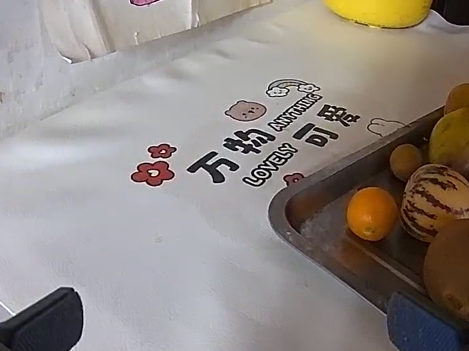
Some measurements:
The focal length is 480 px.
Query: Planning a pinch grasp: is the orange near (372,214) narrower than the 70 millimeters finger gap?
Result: yes
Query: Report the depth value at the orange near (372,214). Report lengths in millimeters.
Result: 287 millimeters
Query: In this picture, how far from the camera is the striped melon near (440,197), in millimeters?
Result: 273 millimeters
